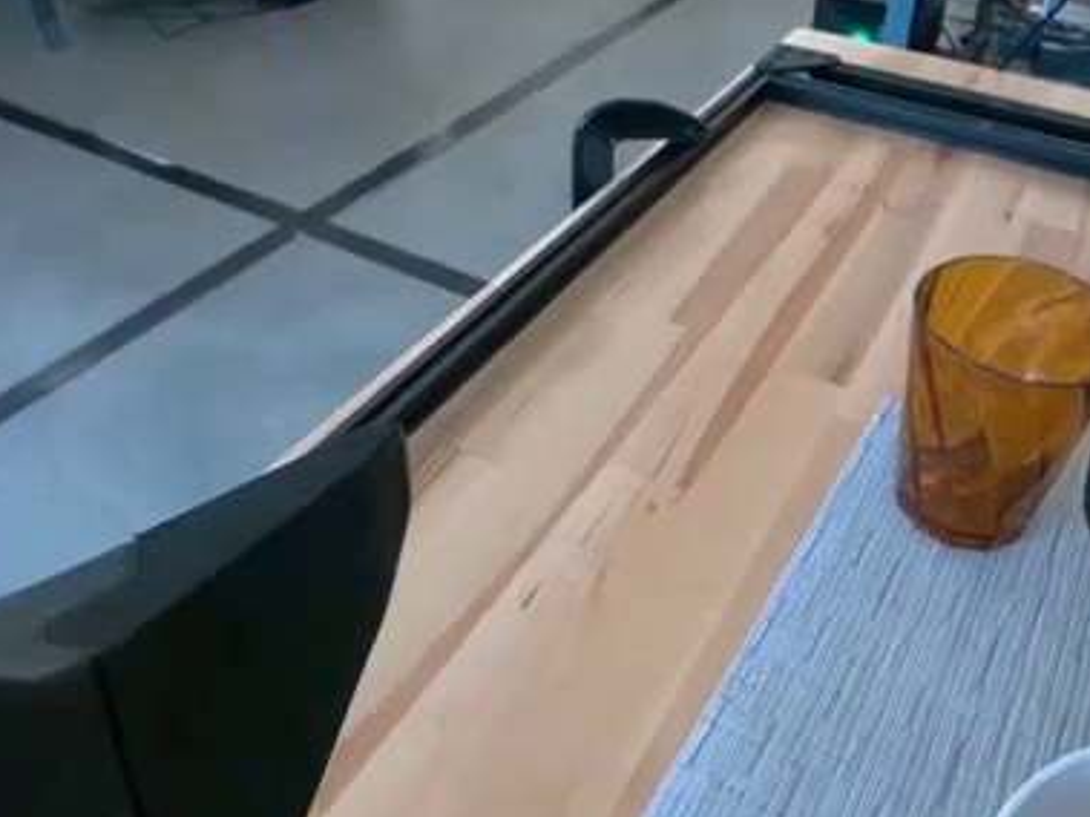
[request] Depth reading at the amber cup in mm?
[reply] It's roughly 442mm from the lens.
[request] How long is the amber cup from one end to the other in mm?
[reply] Looks like 135mm.
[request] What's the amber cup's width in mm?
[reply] Best guess: 80mm.
